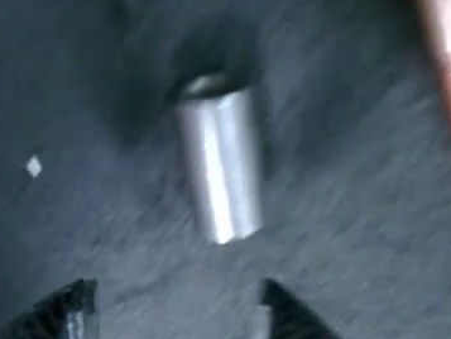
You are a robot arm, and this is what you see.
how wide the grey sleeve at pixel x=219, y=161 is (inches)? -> A gripper closing on the grey sleeve at pixel x=219, y=161 needs an opening of about 0.7 in.
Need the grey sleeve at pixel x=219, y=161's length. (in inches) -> Measured end to end, the grey sleeve at pixel x=219, y=161 is approximately 1.5 in.
